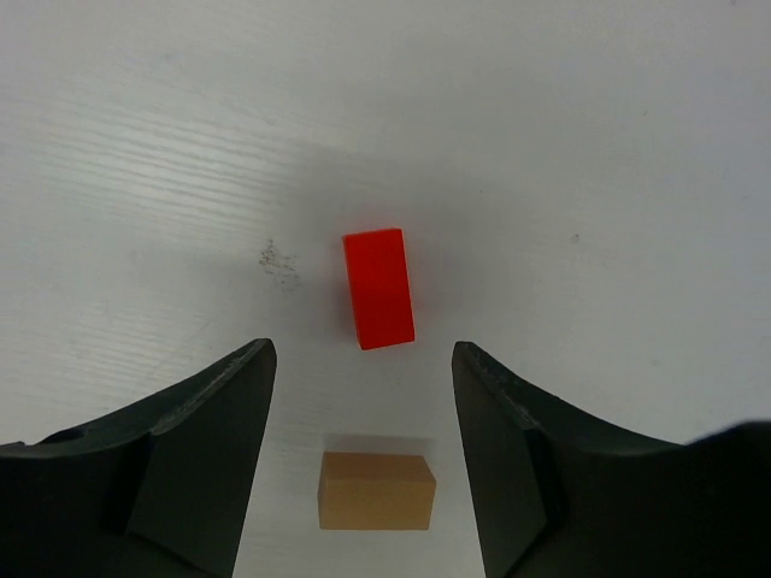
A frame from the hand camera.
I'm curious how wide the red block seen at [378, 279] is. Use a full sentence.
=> The width of the red block seen at [378, 279] is 2.5cm.
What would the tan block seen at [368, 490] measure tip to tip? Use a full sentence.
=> The longest measurement of the tan block seen at [368, 490] is around 5.1cm.
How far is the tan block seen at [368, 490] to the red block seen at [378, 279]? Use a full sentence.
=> Between the tan block seen at [368, 490] and the red block seen at [378, 279], the distance is 9.1cm.
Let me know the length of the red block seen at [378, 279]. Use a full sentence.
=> The length of the red block seen at [378, 279] is about 4.9cm.
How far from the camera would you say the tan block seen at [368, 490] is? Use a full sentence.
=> The camera sees the tan block seen at [368, 490] at a depth of 20.3cm.
